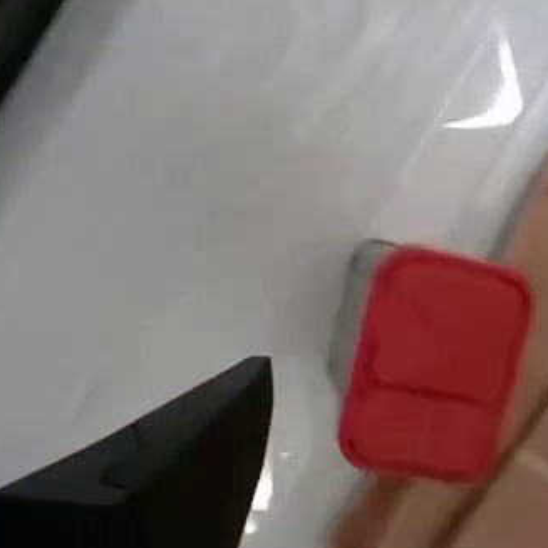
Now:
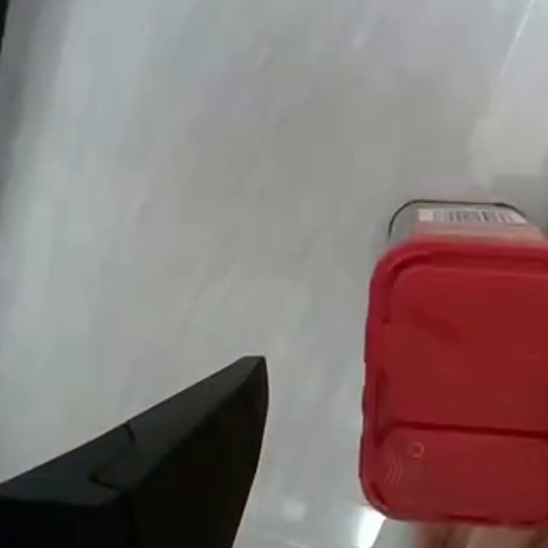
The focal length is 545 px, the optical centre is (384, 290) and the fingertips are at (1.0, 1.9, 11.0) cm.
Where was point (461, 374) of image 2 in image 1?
[433, 348]
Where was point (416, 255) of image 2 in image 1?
[412, 257]
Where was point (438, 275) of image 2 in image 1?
[425, 274]
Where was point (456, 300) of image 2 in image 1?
[436, 291]
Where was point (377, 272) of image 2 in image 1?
[380, 266]
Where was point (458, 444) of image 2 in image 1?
[424, 402]
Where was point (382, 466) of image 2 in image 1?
[361, 421]
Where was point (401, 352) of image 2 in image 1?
[392, 328]
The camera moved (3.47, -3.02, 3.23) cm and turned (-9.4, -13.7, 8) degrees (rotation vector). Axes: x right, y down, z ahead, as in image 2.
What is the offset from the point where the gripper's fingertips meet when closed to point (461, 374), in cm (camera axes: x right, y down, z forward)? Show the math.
In image 1: (433, 348)
Lens distortion: small
With the camera's turn undone = (433, 348) rotated by (9.4, 13.7, -8) degrees = (571, 242)
Parallax in y = 242 - 374 = -132 px
Pixels from centre = 242 - 290 = -48 px
Depth = (focal length * move down - pixels from centre * move ahead) / parallax = (545 * (-3.02) - (-48) * 3.23) / (-132) = (-1645.9 - (-155.04)) / (-132) = -1490.86 / (-132) = 11.3 cm
Right of the camera = (x - centre x) * depth / focal length = (461 - 384) * 11.3 / 545 = 1.6 cm
Down from the camera = (y - centre y) * depth / focal length = (374 - 290) * 11.3 / 545 = 1.7 cm
Offset = (right, down, depth) - fingertips = (1.6, 1.7, 11.3) - (1.0, 1.9, 11.0) = (0.6, -0.2, 0.3) cm
Is that point where the fingertips would close? yes
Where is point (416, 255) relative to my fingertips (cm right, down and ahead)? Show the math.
In image 1: (412, 257)
Lens distortion: small
With the camera's turn undone = (412, 257) rotated by (9.4, 13.7, -8) degrees = (537, 149)
Parallax in x = 537 - 416 = 121 px
Pixels from centre = 537 - 384 = 153 px
Depth = (focal length * move right - pixels from centre * move ahead) / parallax = (545 * 3.47 - 153 * 3.23) / 121 = (1891.15 - 494.19) / 121 = 1396.96 / 121 = 11.5 cm
Right of the camera = (x - centre x) * depth / focal length = (416 - 384) * 11.5 / 545 = 0.7 cm
Down from the camera = (y - centre y) * depth / focal length = (255 - 290) * 11.5 / 545 = -0.7 cm
Offset = (right, down, depth) - fingertips = (0.7, -0.7, 11.5) - (1.0, 1.9, 11.0) = (-0.3, -2.6, 0.5) cm
Is that point where the fingertips would close? no
